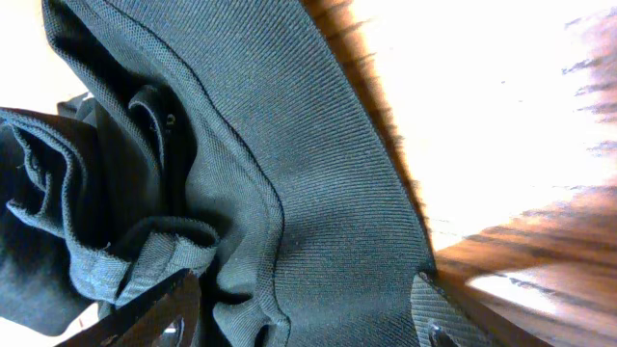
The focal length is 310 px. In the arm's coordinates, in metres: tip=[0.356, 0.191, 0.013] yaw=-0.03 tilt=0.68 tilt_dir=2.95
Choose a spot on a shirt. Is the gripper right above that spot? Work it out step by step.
Shirt: at (318, 240)
Where the gripper would land: (339, 259)
Error right in the picture ≈ -0.008 m
Error up in the picture ≈ 0.004 m
Picture right, in the arm's axes = (cos(yaw), sin(yaw)) = (cos(-0.03), sin(-0.03)) = (1.000, -0.030)
Picture up, in the arm's axes = (-sin(yaw), cos(yaw)) = (0.030, 1.000)
Move = error right × picture right + error up × picture up = -0.008 × (1.000, -0.030) + 0.004 × (0.030, 1.000) = (-0.008, 0.004) m
Goal = tip + move = (0.356, 0.191) + (-0.008, 0.004) = (0.348, 0.195) m
Length of the move = √((-0.008)² + 0.004²) = 0.009 m
Lined up (within 0.02 m)? 0.009 < 0.02, so yes
